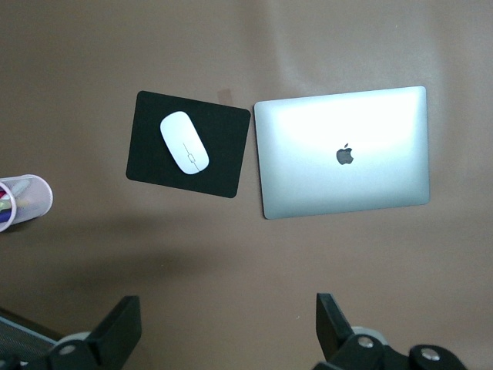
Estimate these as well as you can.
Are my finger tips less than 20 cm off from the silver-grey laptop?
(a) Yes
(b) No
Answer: b
